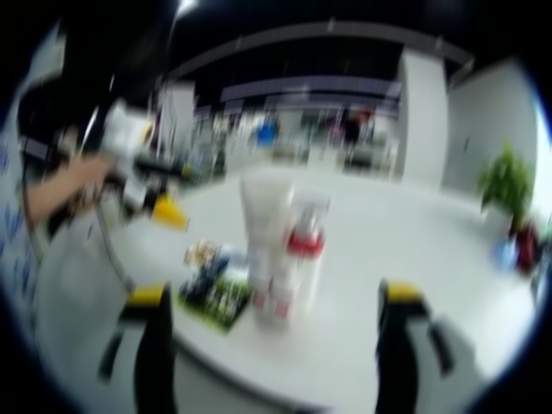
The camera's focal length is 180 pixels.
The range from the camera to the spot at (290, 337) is 189 mm.
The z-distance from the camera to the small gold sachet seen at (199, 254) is 351 mm.
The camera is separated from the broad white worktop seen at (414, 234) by 391 mm.
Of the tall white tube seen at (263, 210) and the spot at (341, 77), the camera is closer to the tall white tube seen at (263, 210).
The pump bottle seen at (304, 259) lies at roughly 174 mm from the camera.
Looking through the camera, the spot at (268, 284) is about 179 mm away.
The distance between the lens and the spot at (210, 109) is 4780 mm.
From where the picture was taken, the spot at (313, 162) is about 2434 mm away.
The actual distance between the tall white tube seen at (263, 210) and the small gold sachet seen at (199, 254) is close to 240 mm.
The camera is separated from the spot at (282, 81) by 3983 mm.
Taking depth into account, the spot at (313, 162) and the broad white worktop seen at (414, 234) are 2161 mm apart.
